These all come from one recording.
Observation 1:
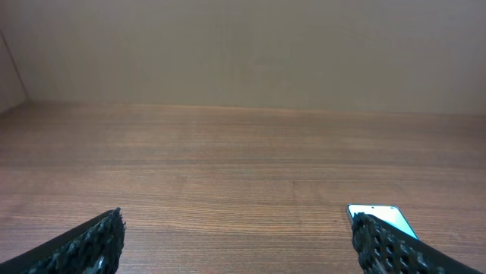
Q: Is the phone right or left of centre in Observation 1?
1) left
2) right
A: 2)
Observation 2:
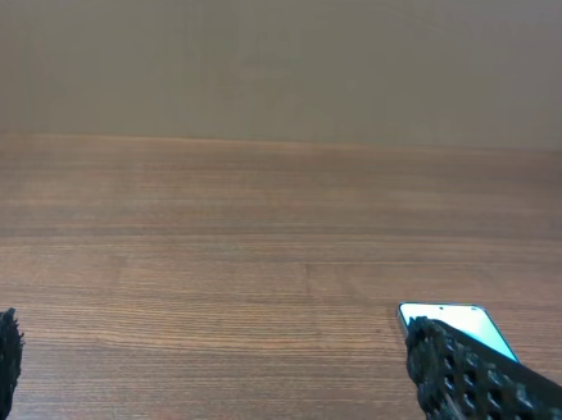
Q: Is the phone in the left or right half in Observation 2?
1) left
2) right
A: 2)
